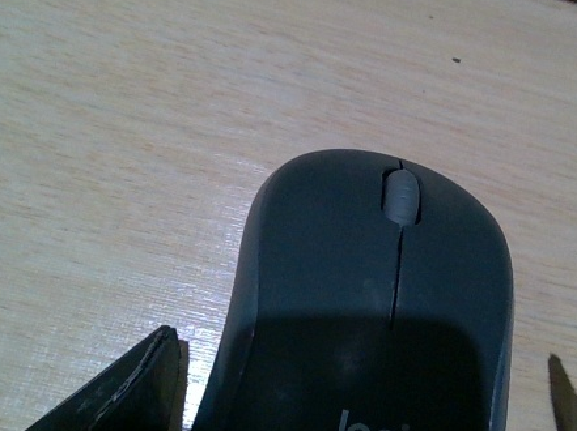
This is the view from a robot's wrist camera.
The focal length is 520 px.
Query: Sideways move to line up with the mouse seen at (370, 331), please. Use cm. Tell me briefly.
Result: Around 0.3 centimeters left.
